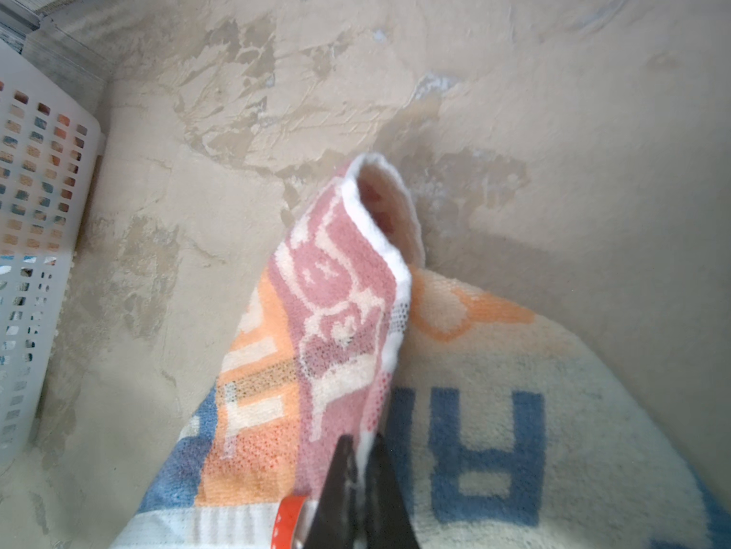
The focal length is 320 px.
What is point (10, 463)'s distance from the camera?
28.2 centimetres

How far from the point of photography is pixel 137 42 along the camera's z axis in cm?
29.0

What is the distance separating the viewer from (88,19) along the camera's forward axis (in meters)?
0.34

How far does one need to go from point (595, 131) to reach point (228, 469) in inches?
8.01

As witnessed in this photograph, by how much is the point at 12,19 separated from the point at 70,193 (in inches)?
15.86

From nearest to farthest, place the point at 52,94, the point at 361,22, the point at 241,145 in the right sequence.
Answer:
the point at 361,22 < the point at 241,145 < the point at 52,94

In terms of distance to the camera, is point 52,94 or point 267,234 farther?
point 52,94

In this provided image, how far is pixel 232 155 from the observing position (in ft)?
0.70

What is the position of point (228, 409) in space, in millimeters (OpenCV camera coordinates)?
(-70, 65, 164)

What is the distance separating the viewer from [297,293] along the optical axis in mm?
146

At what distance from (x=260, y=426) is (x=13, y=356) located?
23.9cm

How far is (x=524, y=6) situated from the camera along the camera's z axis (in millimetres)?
144

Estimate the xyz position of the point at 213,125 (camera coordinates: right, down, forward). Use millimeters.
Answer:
(-107, -98, 225)

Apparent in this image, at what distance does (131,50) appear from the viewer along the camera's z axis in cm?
29.2

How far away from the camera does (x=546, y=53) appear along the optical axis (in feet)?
0.45

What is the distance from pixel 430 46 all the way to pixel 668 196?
0.389 ft

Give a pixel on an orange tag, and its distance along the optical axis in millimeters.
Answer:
[285, 527], 114 millimeters

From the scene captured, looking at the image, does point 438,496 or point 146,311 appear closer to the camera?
point 438,496
